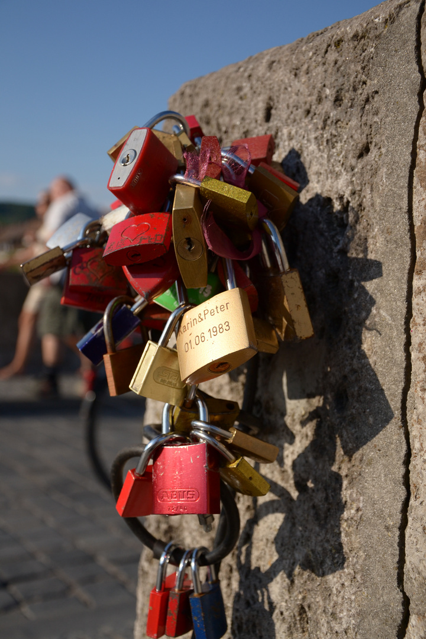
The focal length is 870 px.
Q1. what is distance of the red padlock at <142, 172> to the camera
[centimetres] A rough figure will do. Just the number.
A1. 51

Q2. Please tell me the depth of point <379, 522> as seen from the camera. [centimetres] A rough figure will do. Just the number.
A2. 52

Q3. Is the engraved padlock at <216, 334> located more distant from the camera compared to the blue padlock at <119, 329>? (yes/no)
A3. no

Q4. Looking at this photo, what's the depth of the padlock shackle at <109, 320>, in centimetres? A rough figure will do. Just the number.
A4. 55

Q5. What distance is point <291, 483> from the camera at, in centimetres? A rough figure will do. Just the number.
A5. 58

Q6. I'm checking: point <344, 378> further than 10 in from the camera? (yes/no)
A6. yes

